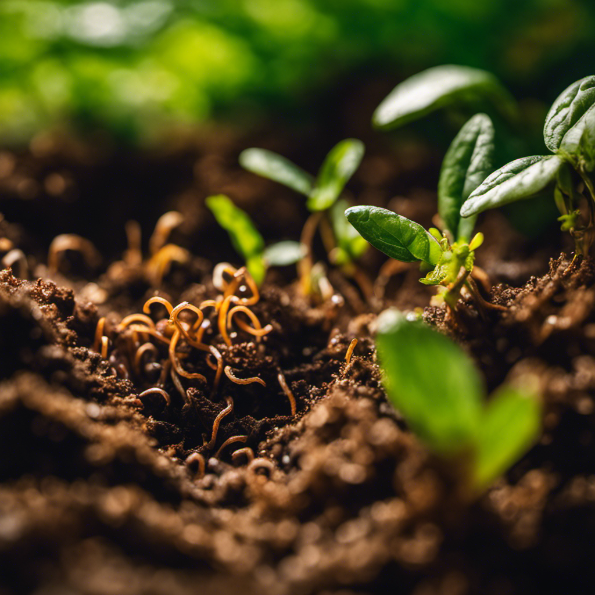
[request] What's the length of the vector from the broad green leaf at [442, 94] to the pair of leaves at [452, 399]?
[reply] About 9.1 centimeters apart.
[request] is the broad green leaf at [442, 94] behind the pair of leaves at [452, 399] depth-wise
(yes/no)
[reply] Yes
[request] The surface at [443, 271] — depth?
[reply] It's about 14.0 centimeters away.
[request] Range to the curled root at [177, 363]?
[reply] 15.4 centimeters, roughly.
[request] Find the distance between the curled root at [177, 363] and the surface at [570, 99].
[reply] Best guess: 9.1 centimeters.
[request] how far apart the surface at [443, 271] and the surface at [359, 366]
[reply] Looks like 2.4 centimeters.
